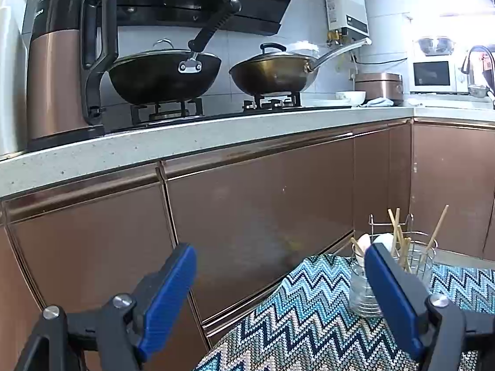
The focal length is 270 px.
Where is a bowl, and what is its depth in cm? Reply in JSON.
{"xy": [356, 98], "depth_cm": 144.1}
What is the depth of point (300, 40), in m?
1.389
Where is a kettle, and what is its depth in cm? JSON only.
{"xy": [66, 68], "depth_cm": 28.8}
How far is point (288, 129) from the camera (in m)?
0.559
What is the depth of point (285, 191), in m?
0.585
